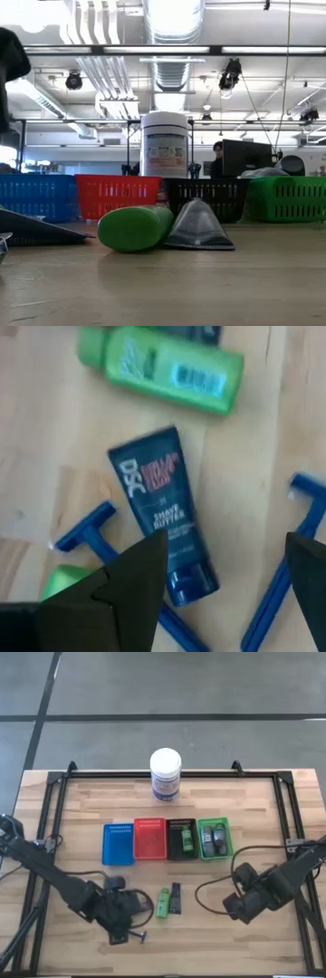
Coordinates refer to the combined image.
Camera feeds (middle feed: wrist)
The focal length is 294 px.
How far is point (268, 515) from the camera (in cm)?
19.3
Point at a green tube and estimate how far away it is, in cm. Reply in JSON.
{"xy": [162, 369], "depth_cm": 16.7}
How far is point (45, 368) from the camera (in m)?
0.187
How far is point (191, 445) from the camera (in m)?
0.192
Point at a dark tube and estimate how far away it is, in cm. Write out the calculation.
Position in the image: (164, 521)
Edge pixels: (140, 438), (205, 595)
Size in pixels = √((205 - 140)² + (595 - 438)²) = 170 px
Actual size ≈ 10.2 cm
Depth = focal length × actual size / size in pixels = 294 × 10.2 / 170 = 17.6 cm
